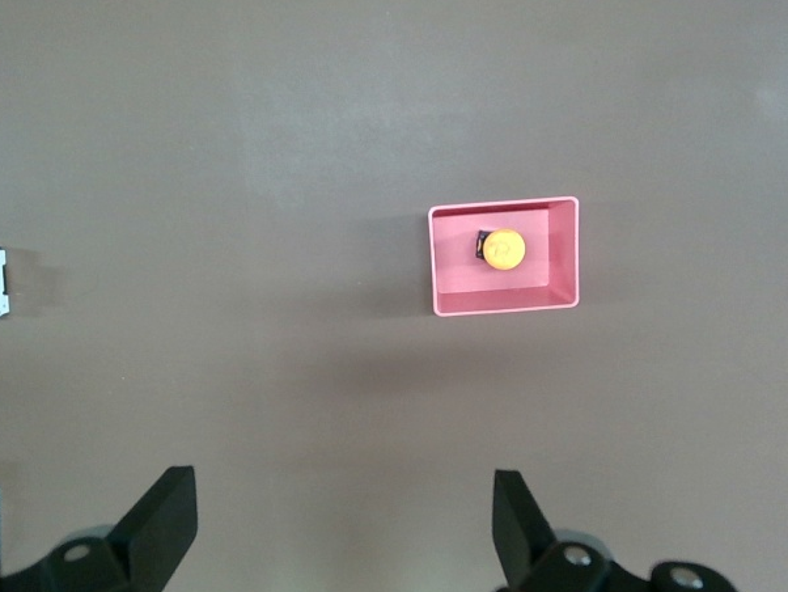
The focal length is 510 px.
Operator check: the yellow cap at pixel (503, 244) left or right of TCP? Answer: right
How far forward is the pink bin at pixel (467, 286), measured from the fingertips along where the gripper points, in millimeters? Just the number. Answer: 410
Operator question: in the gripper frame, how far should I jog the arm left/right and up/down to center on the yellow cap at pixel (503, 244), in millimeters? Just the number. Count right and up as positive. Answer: [128, 73]
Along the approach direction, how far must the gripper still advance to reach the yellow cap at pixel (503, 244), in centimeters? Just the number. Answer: 32.5
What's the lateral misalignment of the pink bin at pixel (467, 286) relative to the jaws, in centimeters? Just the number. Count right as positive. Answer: 11.0
